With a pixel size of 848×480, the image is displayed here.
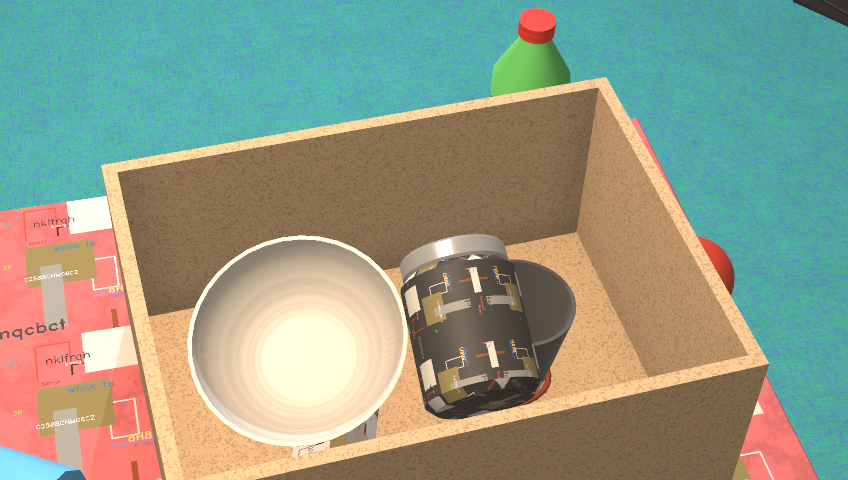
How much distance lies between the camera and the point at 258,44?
2.57m

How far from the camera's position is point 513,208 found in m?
1.24

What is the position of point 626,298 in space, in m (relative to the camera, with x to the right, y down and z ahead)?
(0.164, 0.047, 1.195)

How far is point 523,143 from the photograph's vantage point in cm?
118.7

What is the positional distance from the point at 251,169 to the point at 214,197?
0.04 meters

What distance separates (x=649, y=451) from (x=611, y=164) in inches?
10.10

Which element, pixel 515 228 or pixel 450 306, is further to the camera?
pixel 515 228

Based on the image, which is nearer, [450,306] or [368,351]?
[450,306]

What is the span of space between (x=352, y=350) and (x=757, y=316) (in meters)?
1.24

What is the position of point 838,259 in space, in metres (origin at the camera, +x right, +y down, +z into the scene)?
(0.637, 0.030, 2.266)

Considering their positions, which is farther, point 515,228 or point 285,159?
point 515,228

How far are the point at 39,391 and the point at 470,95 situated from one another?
56.80 inches

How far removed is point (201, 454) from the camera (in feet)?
3.66

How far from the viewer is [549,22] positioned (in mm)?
1187

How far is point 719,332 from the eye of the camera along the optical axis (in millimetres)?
1024

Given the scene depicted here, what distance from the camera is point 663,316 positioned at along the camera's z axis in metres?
1.12

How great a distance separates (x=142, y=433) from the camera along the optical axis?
1.13 meters
